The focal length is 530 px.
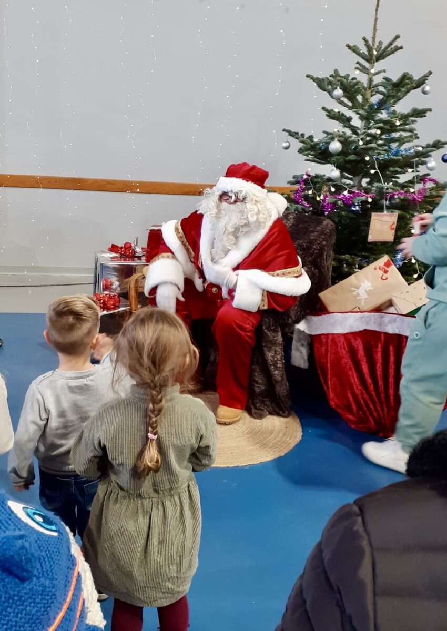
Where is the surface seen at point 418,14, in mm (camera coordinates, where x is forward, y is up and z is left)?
(5406, 3065, -1987)

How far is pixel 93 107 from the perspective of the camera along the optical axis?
209 inches

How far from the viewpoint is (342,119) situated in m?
3.42

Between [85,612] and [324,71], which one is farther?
[324,71]

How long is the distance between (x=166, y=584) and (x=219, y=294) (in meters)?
1.95

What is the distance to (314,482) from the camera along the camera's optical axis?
243 centimetres

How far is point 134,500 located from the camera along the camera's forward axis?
4.37 feet

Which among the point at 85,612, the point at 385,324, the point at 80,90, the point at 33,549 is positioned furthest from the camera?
the point at 80,90

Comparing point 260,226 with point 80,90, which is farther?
point 80,90

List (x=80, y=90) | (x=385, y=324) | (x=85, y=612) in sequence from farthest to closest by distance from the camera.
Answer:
1. (x=80, y=90)
2. (x=385, y=324)
3. (x=85, y=612)

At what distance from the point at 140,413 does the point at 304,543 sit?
113 cm

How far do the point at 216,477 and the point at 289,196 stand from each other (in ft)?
7.31

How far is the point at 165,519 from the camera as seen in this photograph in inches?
52.5

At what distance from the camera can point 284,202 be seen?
3100mm

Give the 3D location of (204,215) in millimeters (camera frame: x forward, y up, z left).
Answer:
(3154, 593, 114)

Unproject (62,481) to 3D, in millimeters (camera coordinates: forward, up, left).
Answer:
(1619, -508, 491)

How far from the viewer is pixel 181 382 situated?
1400mm

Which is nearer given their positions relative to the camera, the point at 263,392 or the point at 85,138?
the point at 263,392

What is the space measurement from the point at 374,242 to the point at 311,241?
0.58 metres

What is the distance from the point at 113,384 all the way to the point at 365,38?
3.12 m

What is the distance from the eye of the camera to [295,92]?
18.1 ft

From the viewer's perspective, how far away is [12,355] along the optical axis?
355 cm

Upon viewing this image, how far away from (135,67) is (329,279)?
132 inches
